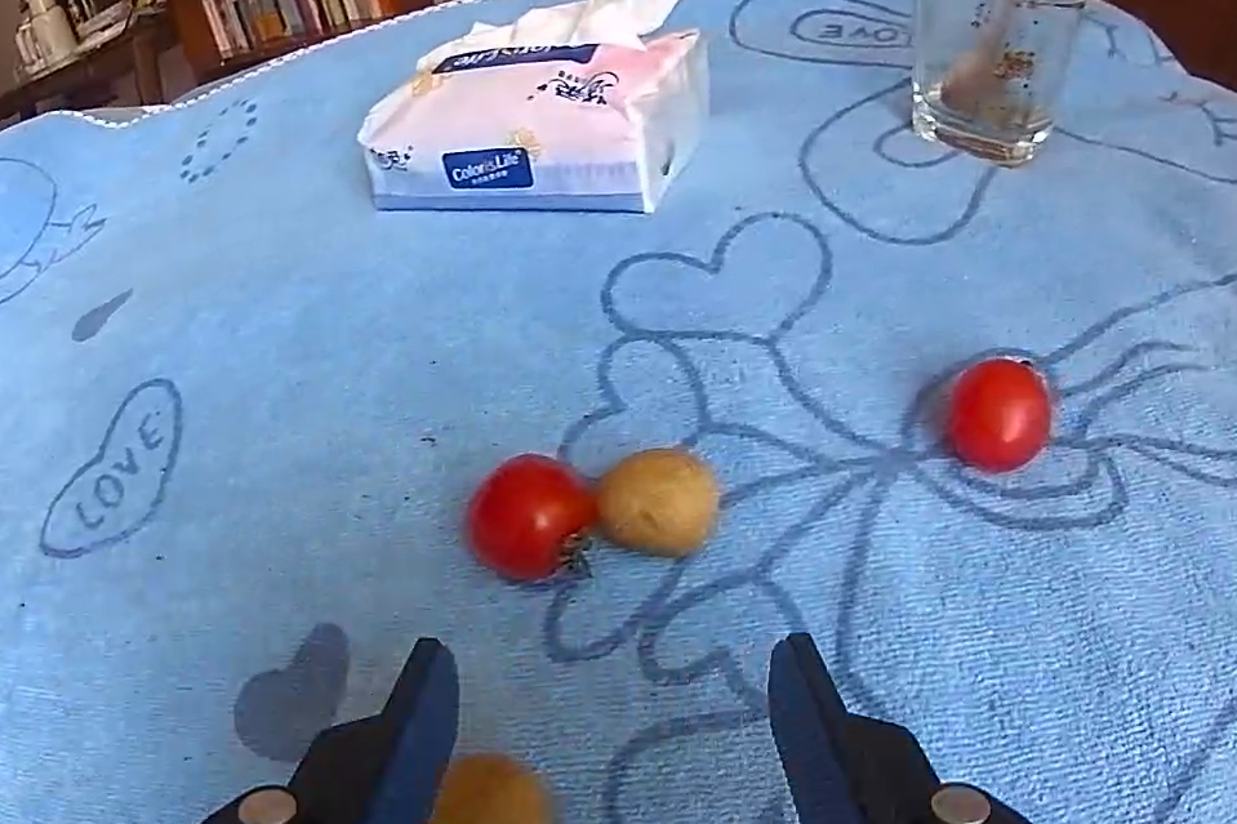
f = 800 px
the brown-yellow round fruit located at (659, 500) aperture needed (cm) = 2.7
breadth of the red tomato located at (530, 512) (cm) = 2.7
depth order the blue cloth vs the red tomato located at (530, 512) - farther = blue cloth
